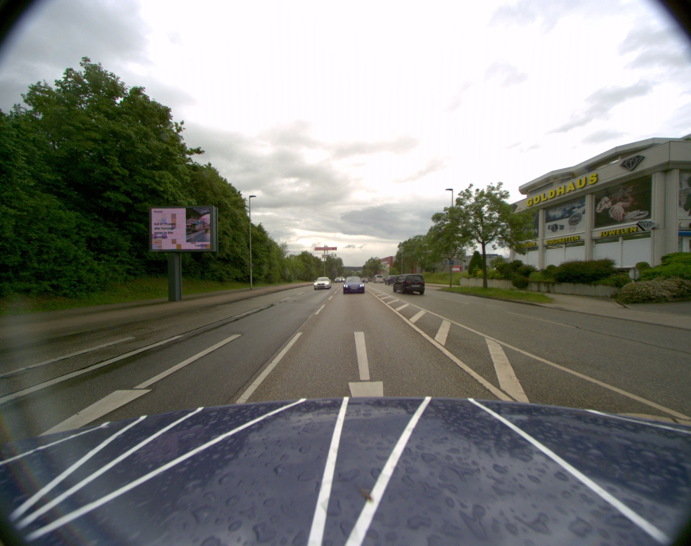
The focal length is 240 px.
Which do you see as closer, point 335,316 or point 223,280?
point 335,316

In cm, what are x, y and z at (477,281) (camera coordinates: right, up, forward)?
(1719, -83, 3186)

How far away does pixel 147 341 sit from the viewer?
6.66 metres

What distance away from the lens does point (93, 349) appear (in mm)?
6117

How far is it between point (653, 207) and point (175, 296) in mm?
33738

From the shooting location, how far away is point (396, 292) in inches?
826

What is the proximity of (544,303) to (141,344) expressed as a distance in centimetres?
1740

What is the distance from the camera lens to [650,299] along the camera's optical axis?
1140 centimetres

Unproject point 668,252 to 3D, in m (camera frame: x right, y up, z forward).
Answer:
(23.13, 1.64, 17.46)

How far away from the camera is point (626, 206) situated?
19.8 metres

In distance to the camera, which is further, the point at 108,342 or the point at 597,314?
the point at 597,314

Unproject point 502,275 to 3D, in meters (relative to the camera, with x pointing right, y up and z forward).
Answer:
(17.35, -0.01, 27.01)

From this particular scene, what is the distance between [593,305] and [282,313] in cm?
1505

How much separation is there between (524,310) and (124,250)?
2447 cm

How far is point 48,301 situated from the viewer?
1219cm

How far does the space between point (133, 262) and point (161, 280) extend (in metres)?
3.48

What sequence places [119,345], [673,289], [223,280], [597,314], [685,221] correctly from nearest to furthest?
[119,345] → [597,314] → [673,289] → [685,221] → [223,280]

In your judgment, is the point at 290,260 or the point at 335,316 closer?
the point at 335,316

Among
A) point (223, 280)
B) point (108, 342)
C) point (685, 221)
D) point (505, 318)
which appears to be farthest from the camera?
point (223, 280)

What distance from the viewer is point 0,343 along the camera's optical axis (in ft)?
20.5

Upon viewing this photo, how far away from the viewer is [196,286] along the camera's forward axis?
24.1 m

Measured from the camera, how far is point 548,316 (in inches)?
379

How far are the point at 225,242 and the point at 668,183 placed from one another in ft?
118
